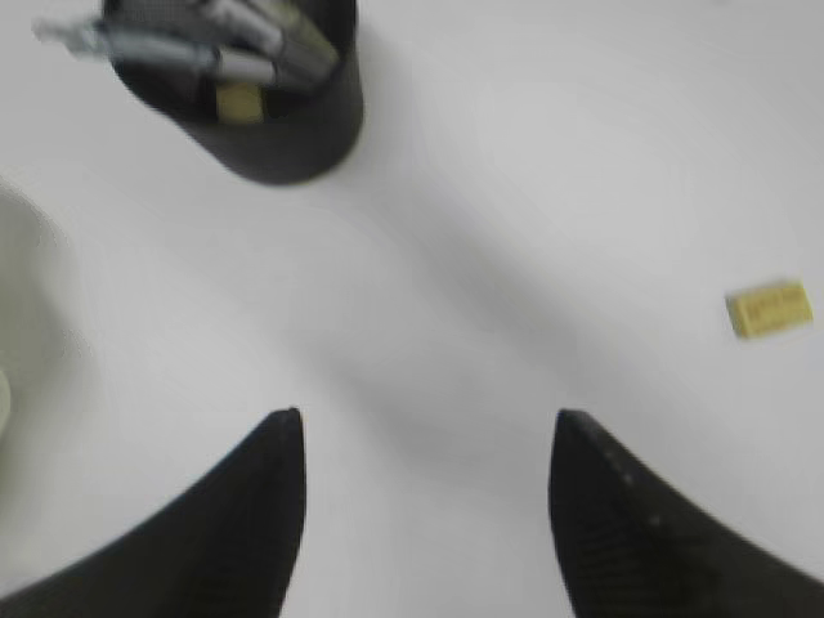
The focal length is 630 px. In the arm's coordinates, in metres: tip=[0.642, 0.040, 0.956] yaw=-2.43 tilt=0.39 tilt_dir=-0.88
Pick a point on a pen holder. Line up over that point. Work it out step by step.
Pen holder: at (307, 131)
Spot straight below the gripper: (415, 371)
Gap right in the picture: about -0.043 m
Gap up in the picture: about 0.096 m
Picture right, in the arm's axes = (cos(yaw), sin(yaw)) = (cos(-2.43), sin(-2.43)) = (-0.757, -0.653)
Picture up, in the arm's axes = (-sin(yaw), cos(yaw)) = (0.653, -0.757)
Move = gap right * picture right + gap up * picture up = -0.043 * (-0.757, -0.653) + 0.096 * (0.653, -0.757) = (0.095, -0.045) m
Goal = tip + move = (0.642, 0.040) + (0.095, -0.045) = (0.737, -0.005) m
Length of the move = sqrt(0.095^2 + (-0.045)^2) = 0.105 m
Lined up to begin with (within 0.02 m)? 0.105 >= 0.02, so no
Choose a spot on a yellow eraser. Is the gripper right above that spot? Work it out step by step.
Yellow eraser: at (767, 309)
Spot straight below the gripper: (415, 371)
Gap right in the picture: about 0.160 m
Gap up in the picture: about 0.031 m
Picture right, in the arm's axes = (cos(yaw), sin(yaw)) = (cos(-2.43), sin(-2.43)) = (-0.757, -0.653)
Picture up, in the arm's axes = (-sin(yaw), cos(yaw)) = (0.653, -0.757)
Move = gap right * picture right + gap up * picture up = 0.160 * (-0.757, -0.653) + 0.031 * (0.653, -0.757) = (-0.101, -0.128) m
Goal = tip + move = (0.642, 0.040) + (-0.101, -0.128) = (0.541, -0.088) m
Length of the move = sqrt((-0.101)^2 + (-0.128)^2) = 0.163 m
Lined up (within 0.02 m)? 0.163 >= 0.02, so no
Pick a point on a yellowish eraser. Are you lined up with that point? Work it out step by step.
Yellowish eraser: at (238, 99)
Spot straight below the gripper: (415, 371)
Gap right in the picture: about -0.077 m
Gap up in the picture: about 0.118 m
Picture right, in the arm's axes = (cos(yaw), sin(yaw)) = (cos(-2.43), sin(-2.43)) = (-0.757, -0.653)
Picture up, in the arm's axes = (-sin(yaw), cos(yaw)) = (0.653, -0.757)
Move = gap right * picture right + gap up * picture up = -0.077 * (-0.757, -0.653) + 0.118 * (0.653, -0.757) = (0.135, -0.039) m
Goal = tip + move = (0.642, 0.040) + (0.135, -0.039) = (0.777, 0.001) m
Length of the move = sqrt(0.135^2 + (-0.039)^2) = 0.141 m
Lined up (within 0.02 m)? 0.141 >= 0.02, so no
